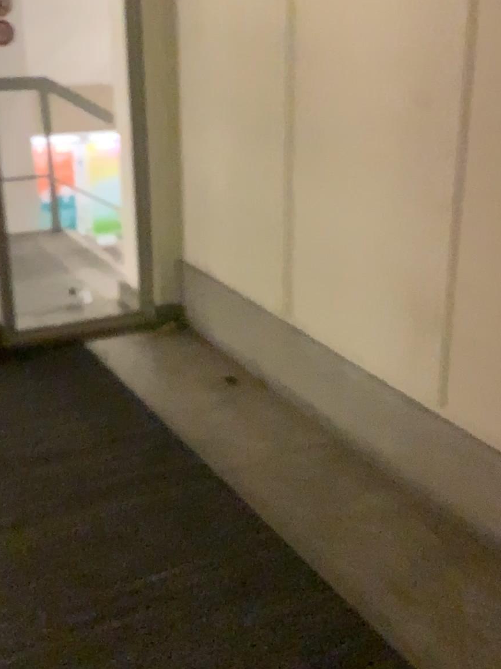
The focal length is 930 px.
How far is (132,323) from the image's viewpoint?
4.25m

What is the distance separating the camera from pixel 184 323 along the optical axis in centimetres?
428

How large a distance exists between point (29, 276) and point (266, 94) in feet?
7.16

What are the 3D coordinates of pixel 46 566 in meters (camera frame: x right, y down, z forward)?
(-0.54, 0.62, 2.51)

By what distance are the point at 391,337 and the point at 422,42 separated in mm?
874

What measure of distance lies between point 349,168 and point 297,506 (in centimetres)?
105

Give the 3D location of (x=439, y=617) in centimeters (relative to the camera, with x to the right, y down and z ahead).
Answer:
(46, 69, 227)

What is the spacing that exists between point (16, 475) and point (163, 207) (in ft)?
5.60

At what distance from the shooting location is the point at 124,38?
4179 mm

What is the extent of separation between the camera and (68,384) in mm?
3656

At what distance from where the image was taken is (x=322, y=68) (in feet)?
9.61

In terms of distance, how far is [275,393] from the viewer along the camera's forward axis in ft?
11.6

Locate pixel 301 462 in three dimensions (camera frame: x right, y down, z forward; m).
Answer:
(0.17, 0.42, 3.04)

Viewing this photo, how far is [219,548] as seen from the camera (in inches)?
101

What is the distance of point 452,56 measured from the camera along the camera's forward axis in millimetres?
2364

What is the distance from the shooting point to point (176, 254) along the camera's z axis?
4310 millimetres
